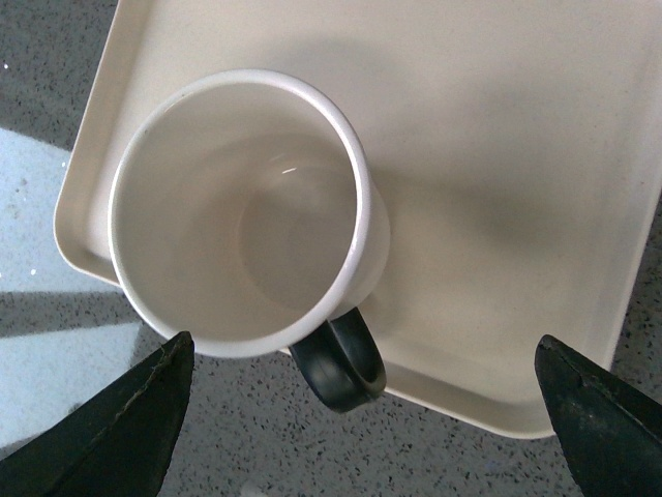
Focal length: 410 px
Need depth of the surface at (501, 42) from the camera.
That's 8.1 in.
which one is more distant the surface at (330, 400) or the surface at (22, 238)
The surface at (22, 238) is farther.
Guess how far the surface at (446, 26) is from the lens.
8.4 in from the camera.
Find the real distance, not the image one, between the surface at (501, 42) and the surface at (446, 26).
approx 1.2 in
Could you figure out which of the surface at (23, 340) and the surface at (89, 454) is farther away?
The surface at (23, 340) is further away.
What depth does the camera see the surface at (141, 323) at?
9.5 in from the camera.
